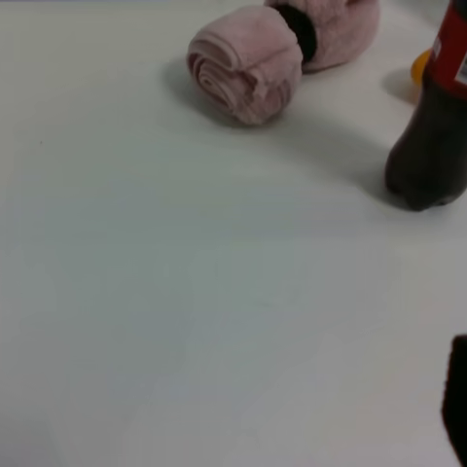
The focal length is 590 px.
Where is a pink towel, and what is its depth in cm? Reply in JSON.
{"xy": [243, 58], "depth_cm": 45.7}
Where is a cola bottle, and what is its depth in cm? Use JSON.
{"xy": [432, 161], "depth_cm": 42.0}
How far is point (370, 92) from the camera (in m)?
0.55
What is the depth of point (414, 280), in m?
0.42
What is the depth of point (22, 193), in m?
0.47
